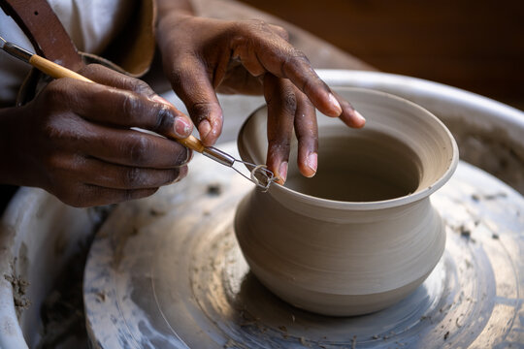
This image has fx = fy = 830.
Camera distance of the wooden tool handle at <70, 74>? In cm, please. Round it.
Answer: Close to 52 cm.
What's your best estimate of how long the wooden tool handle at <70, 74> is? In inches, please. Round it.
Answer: 5 in, roughly.
